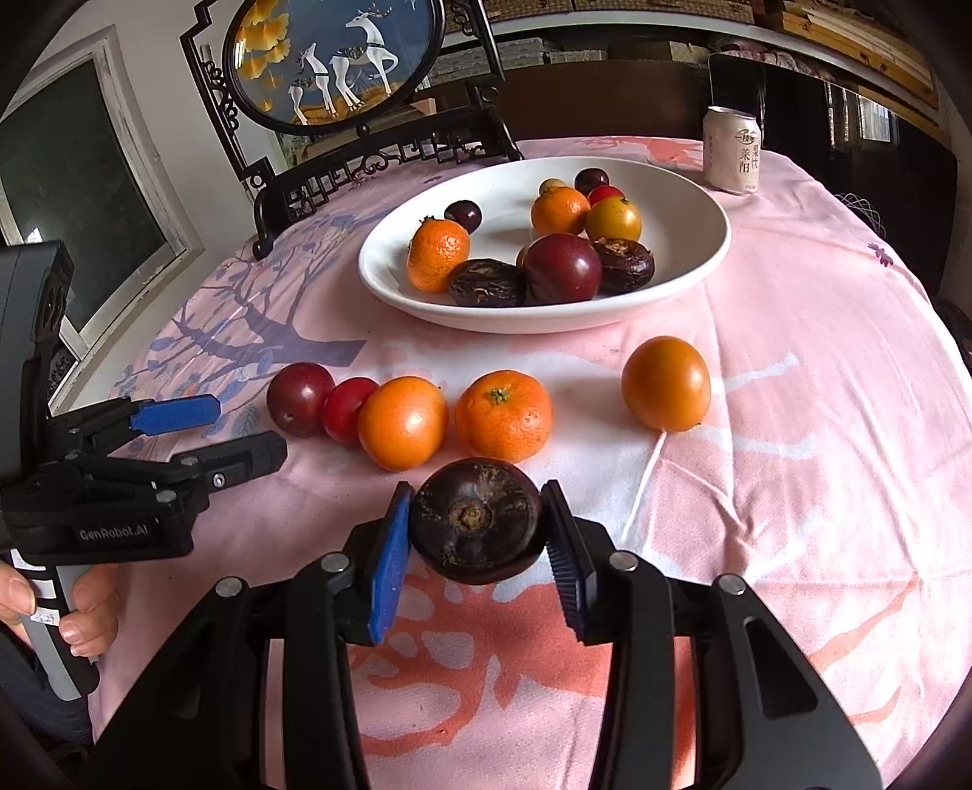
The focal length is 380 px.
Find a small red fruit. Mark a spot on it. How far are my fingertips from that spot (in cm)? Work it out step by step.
Where the fingertips would meet: pixel (484, 500), depth ~ 12.9 cm
Small red fruit: pixel (347, 409), depth ~ 15.9 cm
Ahead = object depth - fingertip depth = 15.9 - 12.9 = 3.0 cm
Right of the fingertips ~ -6.0 cm
Down from the fingertips ~ -3.1 cm
Total distance = sqrt(ahead**2 + right**2 + down**2) = sqrt(3.0**2 + (-6.0)**2 + (-3.1)**2) = 7.4 cm
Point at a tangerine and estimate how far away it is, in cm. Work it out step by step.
Pixel: (503, 415)
Edge pixels: (456, 403), (553, 426)
Size in pixels = sqrt((553 - 456)**2 + (426 - 403)**2) = 100 px
Actual size ~ 3.8 cm
Distance = focal length * actual size / size in pixels = 380 * 3.8 / 100 = 14.4 cm
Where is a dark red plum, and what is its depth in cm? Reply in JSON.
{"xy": [298, 398], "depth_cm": 16.6}
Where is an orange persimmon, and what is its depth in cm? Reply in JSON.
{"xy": [666, 382], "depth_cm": 12.4}
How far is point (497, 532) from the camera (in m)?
0.10
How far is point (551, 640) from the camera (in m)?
0.10
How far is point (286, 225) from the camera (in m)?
0.48
